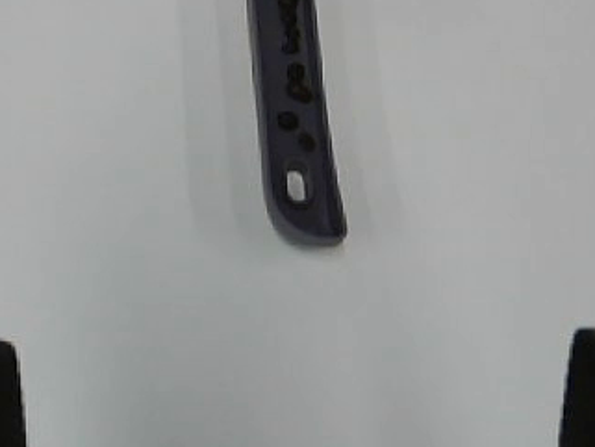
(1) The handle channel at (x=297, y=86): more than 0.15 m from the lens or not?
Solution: Yep
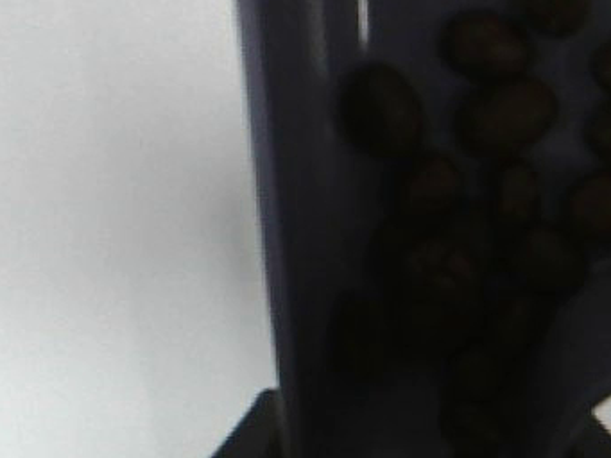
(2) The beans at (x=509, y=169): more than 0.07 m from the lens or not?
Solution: Yep
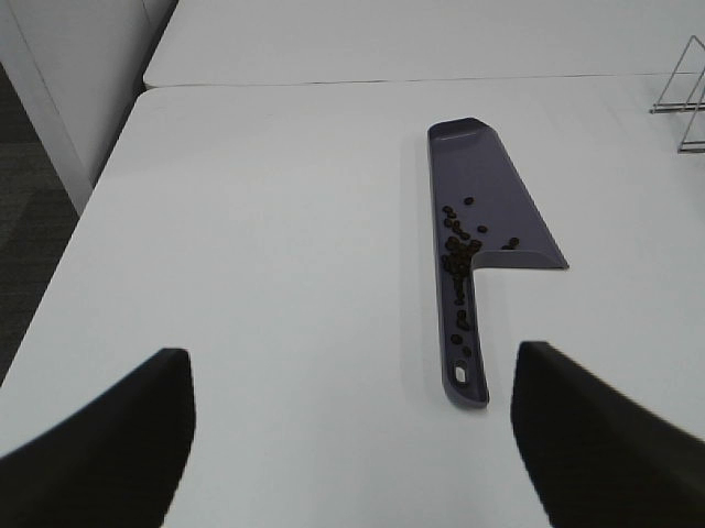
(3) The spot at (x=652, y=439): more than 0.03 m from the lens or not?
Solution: Yep
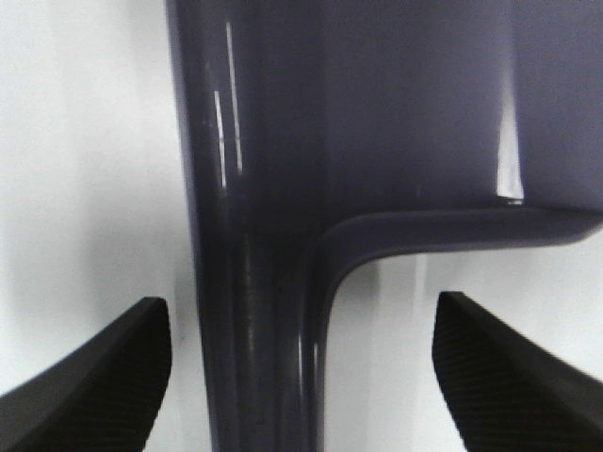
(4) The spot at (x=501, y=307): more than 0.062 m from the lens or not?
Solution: Yep
